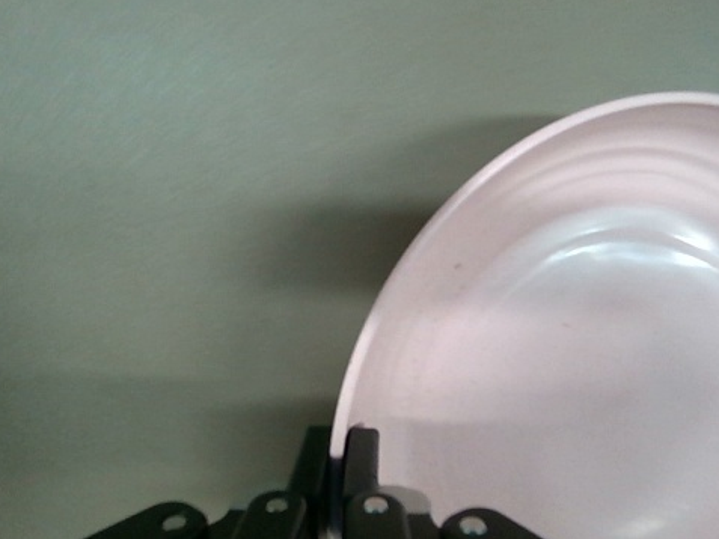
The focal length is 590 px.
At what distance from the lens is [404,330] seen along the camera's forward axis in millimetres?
177

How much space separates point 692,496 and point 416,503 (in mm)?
123

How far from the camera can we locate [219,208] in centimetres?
19.8

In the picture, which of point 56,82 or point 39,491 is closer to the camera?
point 56,82

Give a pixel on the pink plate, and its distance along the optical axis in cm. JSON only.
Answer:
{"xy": [614, 377], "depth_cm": 20.2}

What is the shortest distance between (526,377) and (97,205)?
0.511 ft

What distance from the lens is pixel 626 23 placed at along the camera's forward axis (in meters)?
0.188

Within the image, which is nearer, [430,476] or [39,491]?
[430,476]

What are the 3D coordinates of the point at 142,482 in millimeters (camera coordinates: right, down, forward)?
(-78, 77, 213)

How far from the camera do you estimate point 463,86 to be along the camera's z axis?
0.627ft

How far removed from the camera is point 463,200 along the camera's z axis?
17.4 centimetres

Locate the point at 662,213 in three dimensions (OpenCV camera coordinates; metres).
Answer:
(0.099, -0.019, 0.187)

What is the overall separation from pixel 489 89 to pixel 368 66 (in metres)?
0.041

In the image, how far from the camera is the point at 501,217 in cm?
18.0

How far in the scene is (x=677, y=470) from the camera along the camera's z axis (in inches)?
8.04

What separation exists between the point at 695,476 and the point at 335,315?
140 millimetres

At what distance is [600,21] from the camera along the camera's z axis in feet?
0.616
